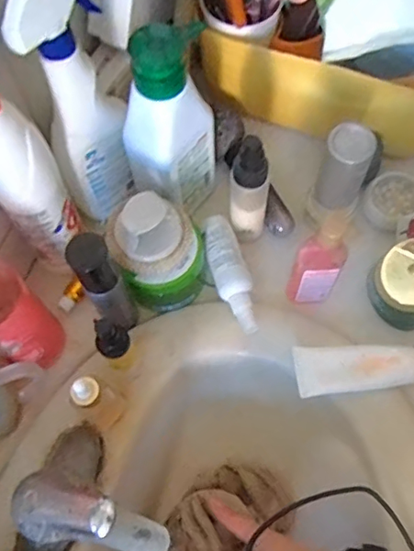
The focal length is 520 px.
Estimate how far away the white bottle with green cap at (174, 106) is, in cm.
49.3
